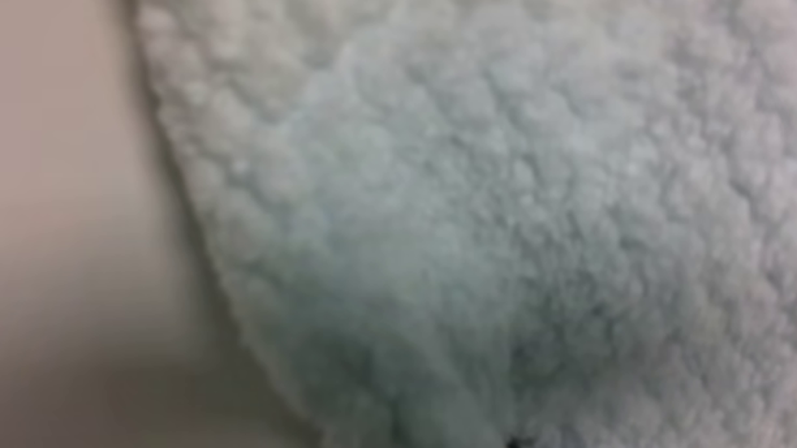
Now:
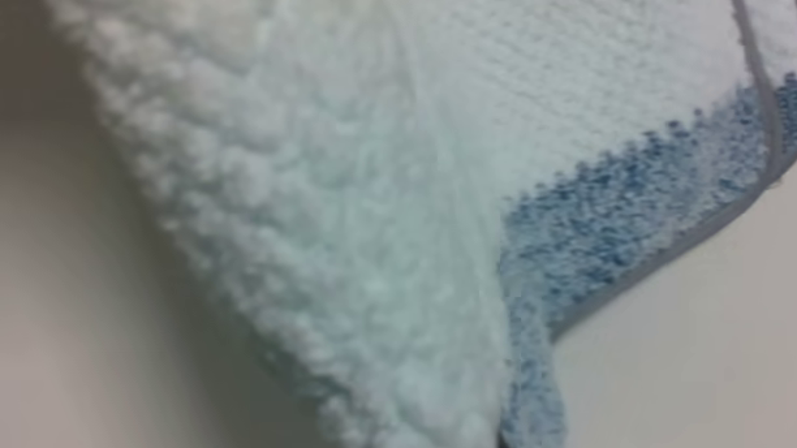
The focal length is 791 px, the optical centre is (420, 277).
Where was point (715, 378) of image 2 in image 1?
out of view
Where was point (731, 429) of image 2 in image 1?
out of view
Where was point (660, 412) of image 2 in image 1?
out of view
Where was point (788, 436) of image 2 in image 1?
out of view
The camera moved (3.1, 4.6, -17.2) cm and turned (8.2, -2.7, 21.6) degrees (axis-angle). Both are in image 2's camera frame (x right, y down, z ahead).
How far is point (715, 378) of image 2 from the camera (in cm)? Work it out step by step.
Same point in image 1: out of view, so can't triangulate
Estimated depth ≈ 32.2 cm
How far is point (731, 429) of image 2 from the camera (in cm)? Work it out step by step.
Same point in image 1: out of view, so can't triangulate
Estimated depth ≈ 32.9 cm
